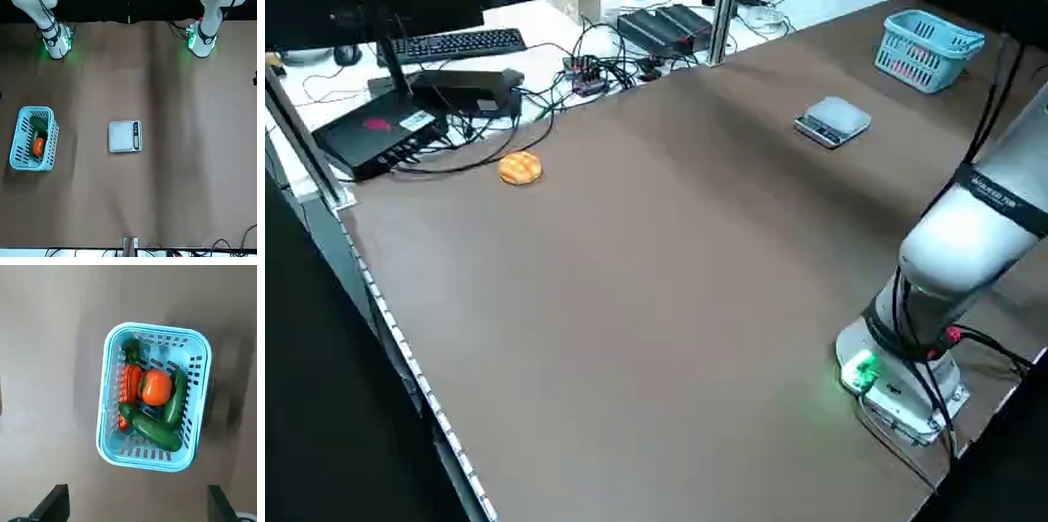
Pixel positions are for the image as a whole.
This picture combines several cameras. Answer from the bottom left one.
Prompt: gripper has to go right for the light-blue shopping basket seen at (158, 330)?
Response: yes

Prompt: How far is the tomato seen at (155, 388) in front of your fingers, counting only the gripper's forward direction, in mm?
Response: 365

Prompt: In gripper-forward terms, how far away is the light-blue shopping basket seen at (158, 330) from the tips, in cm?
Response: 29.3

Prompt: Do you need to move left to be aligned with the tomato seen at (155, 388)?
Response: no

